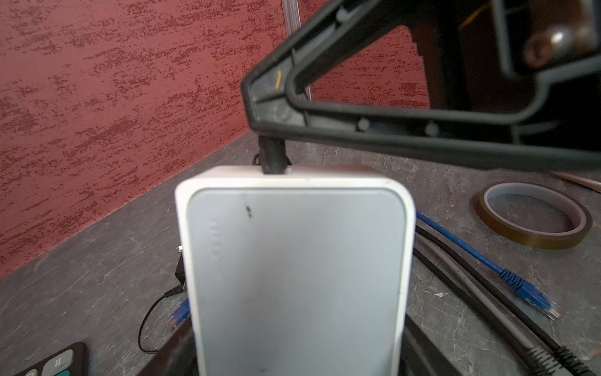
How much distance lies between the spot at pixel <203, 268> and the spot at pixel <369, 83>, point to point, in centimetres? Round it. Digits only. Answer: 67
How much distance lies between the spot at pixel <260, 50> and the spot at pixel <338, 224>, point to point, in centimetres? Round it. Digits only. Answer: 68
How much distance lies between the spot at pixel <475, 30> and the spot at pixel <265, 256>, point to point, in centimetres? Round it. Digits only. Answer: 8
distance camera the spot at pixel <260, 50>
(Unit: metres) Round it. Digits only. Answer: 0.62
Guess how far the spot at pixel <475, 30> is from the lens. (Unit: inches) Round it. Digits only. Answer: 2
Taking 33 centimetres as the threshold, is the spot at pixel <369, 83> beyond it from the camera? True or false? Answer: true
